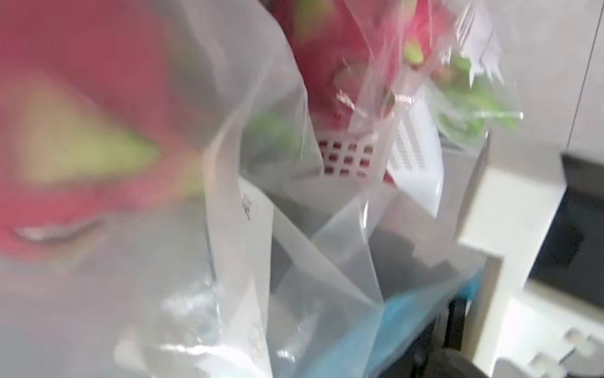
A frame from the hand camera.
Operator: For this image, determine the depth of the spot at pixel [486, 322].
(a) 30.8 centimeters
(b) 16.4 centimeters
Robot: (b)
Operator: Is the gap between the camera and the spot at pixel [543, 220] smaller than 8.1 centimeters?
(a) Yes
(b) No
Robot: (b)
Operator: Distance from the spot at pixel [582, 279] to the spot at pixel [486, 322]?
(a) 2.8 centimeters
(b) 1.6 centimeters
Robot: (a)
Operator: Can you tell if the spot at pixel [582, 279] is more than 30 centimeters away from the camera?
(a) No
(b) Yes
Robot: (a)
